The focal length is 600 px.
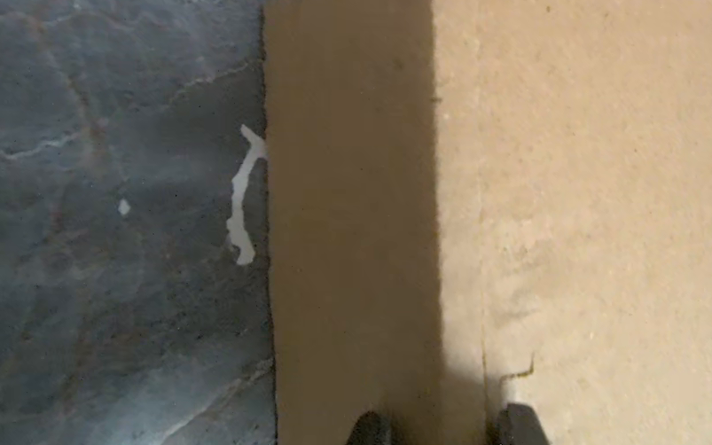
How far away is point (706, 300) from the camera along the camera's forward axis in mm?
146

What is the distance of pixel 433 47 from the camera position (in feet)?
0.264

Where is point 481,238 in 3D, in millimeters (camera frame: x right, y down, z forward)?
(19, 2, 87)

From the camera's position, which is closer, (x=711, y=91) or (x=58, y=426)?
(x=58, y=426)

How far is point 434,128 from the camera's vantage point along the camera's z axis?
82 millimetres

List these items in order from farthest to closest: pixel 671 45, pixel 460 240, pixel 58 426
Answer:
pixel 671 45 > pixel 58 426 > pixel 460 240

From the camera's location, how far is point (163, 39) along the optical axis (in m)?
0.109

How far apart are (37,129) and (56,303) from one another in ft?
0.085

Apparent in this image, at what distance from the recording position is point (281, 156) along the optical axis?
11.8 centimetres

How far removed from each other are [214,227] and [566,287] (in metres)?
0.066

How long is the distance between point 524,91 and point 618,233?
1.59 inches

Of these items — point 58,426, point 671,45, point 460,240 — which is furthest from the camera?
point 671,45

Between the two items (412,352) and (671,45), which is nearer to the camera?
(412,352)

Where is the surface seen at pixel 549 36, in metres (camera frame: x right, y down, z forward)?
(0.034, -0.031, 0.098)

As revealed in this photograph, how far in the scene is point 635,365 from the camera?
0.124 meters

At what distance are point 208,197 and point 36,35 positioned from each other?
0.123 ft

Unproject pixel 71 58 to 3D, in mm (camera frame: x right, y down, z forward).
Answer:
(-45, -26, 101)

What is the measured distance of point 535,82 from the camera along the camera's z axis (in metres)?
0.097

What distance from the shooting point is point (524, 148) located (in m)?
0.097

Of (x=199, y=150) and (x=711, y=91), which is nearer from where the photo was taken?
(x=199, y=150)

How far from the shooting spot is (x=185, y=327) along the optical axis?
0.390ft

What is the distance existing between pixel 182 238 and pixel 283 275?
0.065ft

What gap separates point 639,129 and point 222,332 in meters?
0.094
